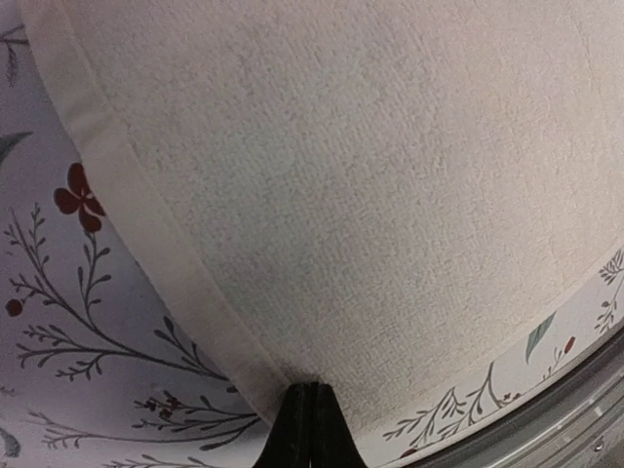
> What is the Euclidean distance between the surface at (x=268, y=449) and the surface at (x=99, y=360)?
Somewhere around 6.2 cm.
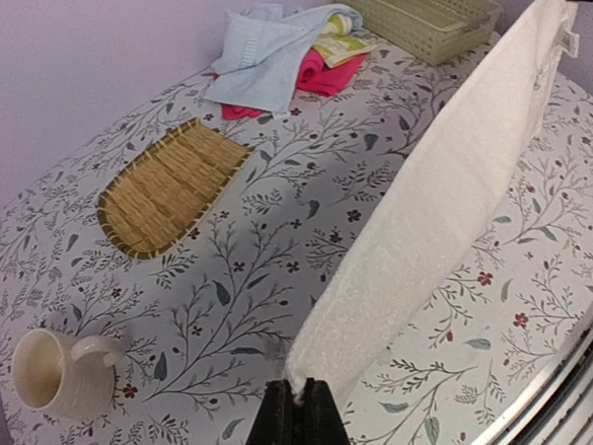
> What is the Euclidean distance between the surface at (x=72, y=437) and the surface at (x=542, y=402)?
Somewhere around 53.1 cm.
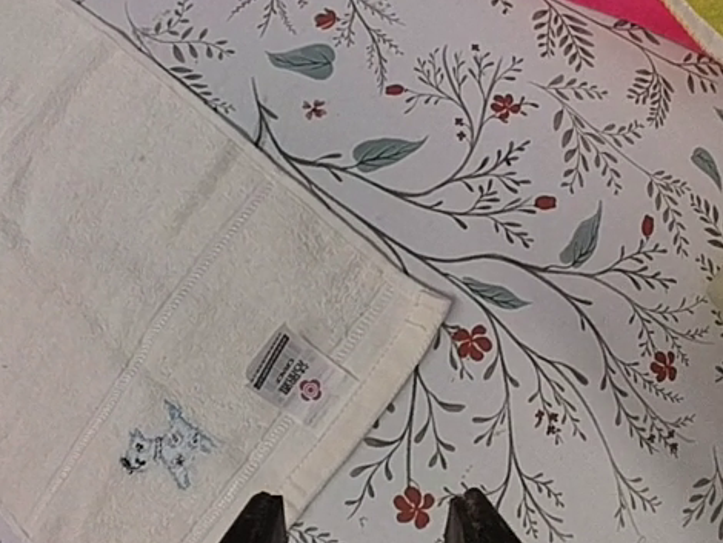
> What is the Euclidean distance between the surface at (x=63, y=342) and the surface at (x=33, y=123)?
Somewhere around 12.4 cm.
